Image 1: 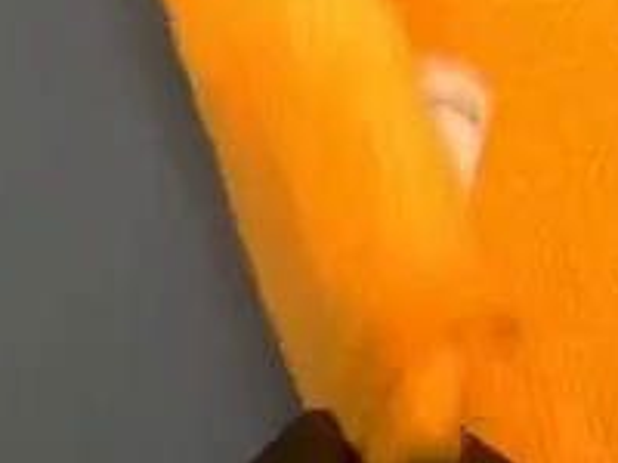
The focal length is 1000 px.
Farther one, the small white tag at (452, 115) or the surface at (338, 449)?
I'd go with the small white tag at (452, 115).

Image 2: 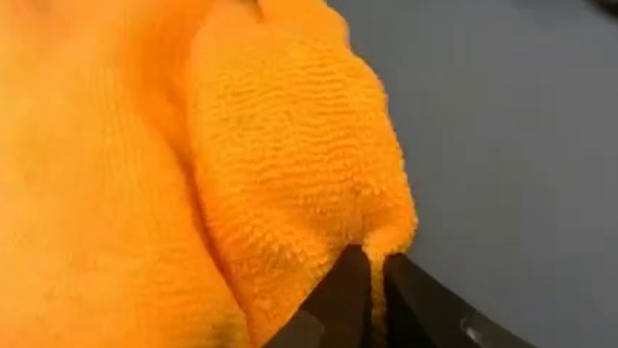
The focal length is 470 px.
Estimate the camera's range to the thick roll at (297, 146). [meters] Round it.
About 0.11 metres from the camera.

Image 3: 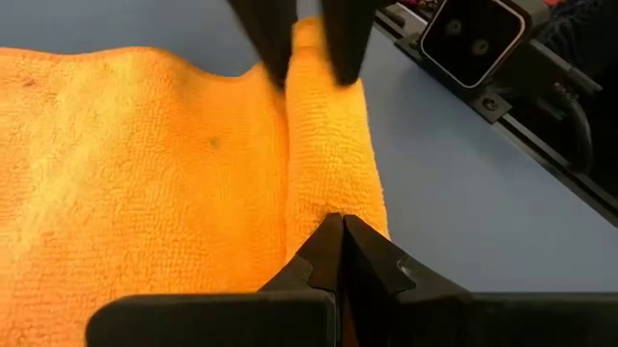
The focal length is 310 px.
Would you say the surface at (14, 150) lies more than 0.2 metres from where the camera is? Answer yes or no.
no

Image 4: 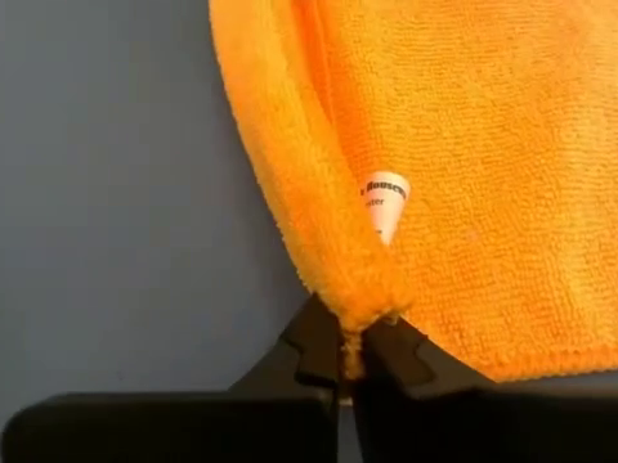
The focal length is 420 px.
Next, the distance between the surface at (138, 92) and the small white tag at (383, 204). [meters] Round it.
~0.09 metres

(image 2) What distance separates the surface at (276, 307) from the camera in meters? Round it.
About 0.10 metres from the camera.

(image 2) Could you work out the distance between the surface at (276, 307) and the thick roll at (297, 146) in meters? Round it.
It's about 0.04 metres.

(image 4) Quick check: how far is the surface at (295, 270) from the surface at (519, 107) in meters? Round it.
About 0.09 metres, straight-line.

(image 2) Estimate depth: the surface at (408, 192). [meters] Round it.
Estimated at 0.11 metres.

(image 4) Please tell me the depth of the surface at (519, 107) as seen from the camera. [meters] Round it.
Approximately 0.13 metres.

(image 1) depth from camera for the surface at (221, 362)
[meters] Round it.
Depth: 0.11 metres.

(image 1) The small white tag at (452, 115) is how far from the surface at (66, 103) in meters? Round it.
Close to 0.05 metres.

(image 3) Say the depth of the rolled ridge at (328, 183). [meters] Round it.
Somewhere near 0.11 metres.

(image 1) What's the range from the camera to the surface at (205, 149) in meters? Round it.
The camera is 0.12 metres from the surface at (205, 149).

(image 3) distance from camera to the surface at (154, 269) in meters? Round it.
0.11 metres from the camera.

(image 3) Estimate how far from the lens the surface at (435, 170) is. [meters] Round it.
Estimated at 0.16 metres.

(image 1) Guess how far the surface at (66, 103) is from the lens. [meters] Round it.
Maybe 0.13 metres.

